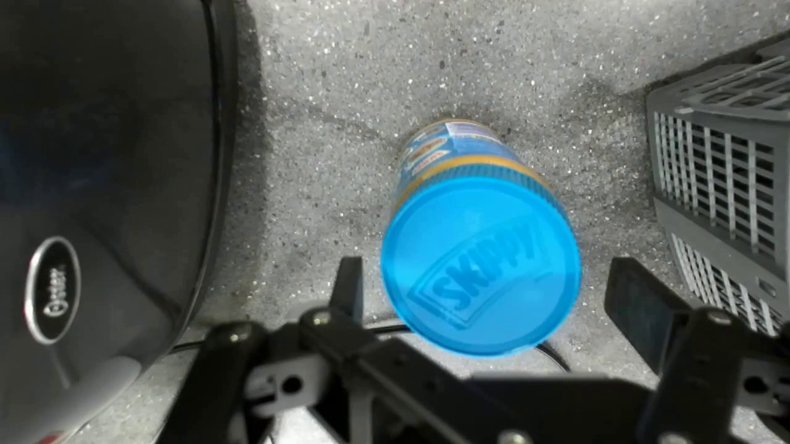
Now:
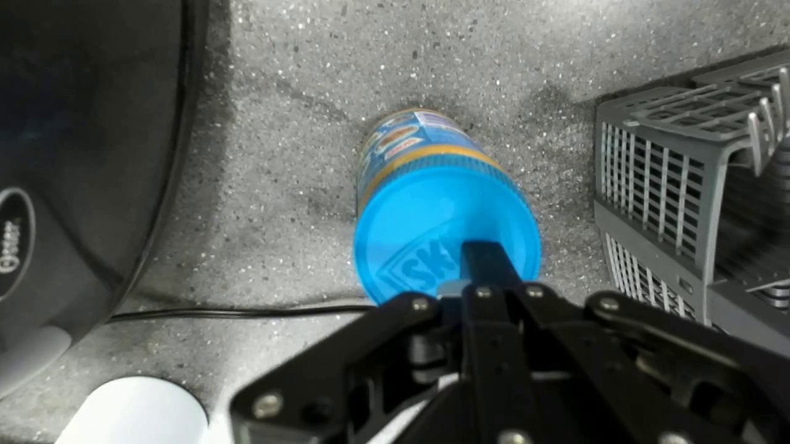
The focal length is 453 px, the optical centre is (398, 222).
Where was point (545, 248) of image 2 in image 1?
[604, 254]
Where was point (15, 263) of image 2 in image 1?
[64, 306]
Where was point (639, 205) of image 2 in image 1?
[705, 199]
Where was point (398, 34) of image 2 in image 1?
[423, 46]
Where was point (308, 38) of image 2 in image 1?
[334, 62]
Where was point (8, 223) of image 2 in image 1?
[54, 270]
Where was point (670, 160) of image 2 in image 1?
[734, 147]
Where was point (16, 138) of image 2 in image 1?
[57, 190]
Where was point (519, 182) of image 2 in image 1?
[568, 185]
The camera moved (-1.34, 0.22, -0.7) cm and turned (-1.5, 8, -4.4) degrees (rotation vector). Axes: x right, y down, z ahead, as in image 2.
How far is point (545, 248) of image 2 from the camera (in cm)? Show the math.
Match in image 1: (604, 254)
Lens distortion: small
With the camera's turn undone = (604, 254) rotated by (1.5, -8, 4.4) degrees = (529, 253)
Disparity in x = 529 - 545 = -16 px
Pixels from centre = 529 - 398 = 131 px
Depth = (focal length · move right - pixels from centre · move ahead) / disparity = (453 · (-1.34) - 131 · (-0.7)) / (-16) = (-607.02 - (-91.7)) / (-16) = -515.32 / (-16) = 32.2 cm
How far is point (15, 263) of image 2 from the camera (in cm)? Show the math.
Match in image 1: (64, 306)
Lens distortion: small
With the camera's turn undone = (64, 306) rotated by (1.5, -8, 4.4) degrees = (-50, 272)
Disparity in x = -50 - 15 = -65 px
Pixels from centre = -50 - 398 = -448 px
Depth = (focal length · move right - pixels from centre · move ahead) / disparity = (453 · (-1.34) - (-448) · (-0.7)) / (-65) = (-607.02 - 313.6) / (-65) = -920.62 / (-65) = 14.2 cm
